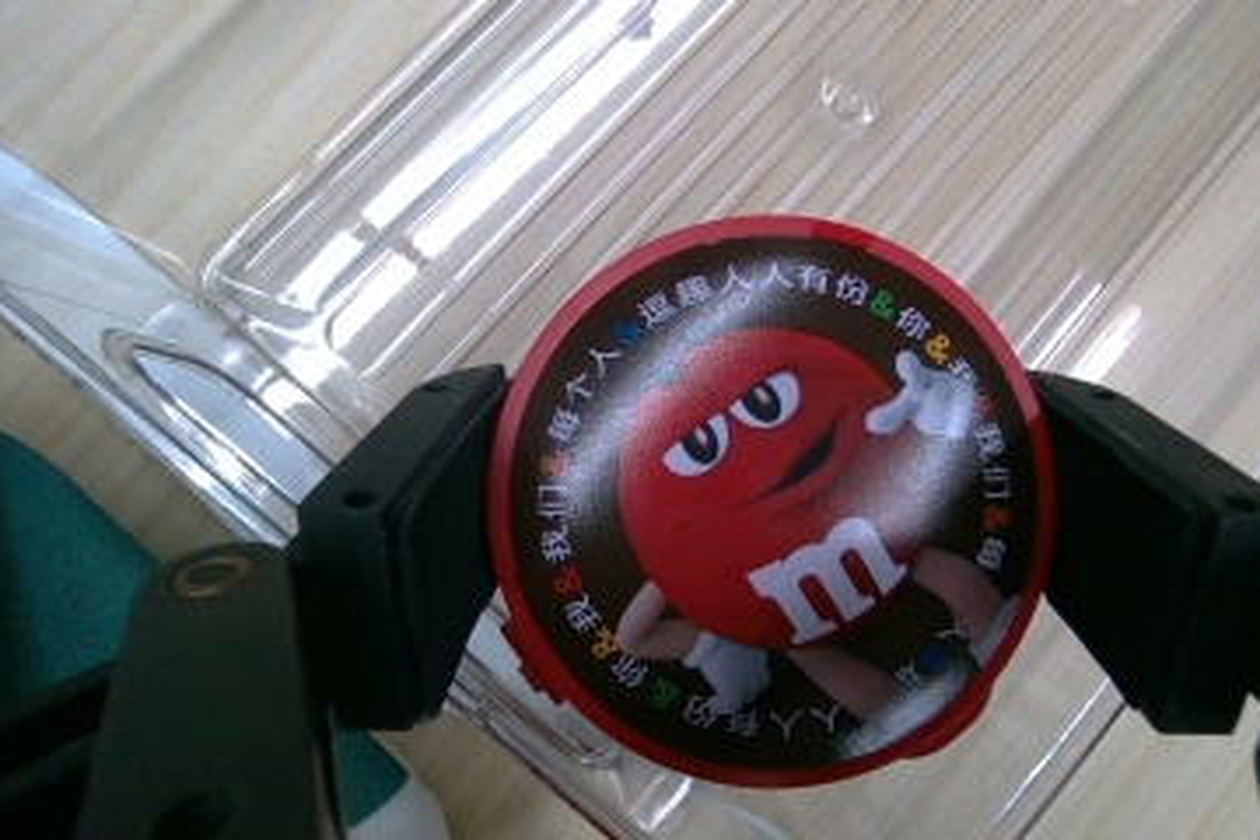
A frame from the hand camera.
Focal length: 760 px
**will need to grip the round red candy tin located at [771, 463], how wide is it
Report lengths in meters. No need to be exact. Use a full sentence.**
To fit around the round red candy tin located at [771, 463], the fingers should spread 0.06 meters.

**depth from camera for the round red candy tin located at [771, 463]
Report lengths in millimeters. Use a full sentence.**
Seen from the camera, the round red candy tin located at [771, 463] lies at a depth of 77 millimeters.

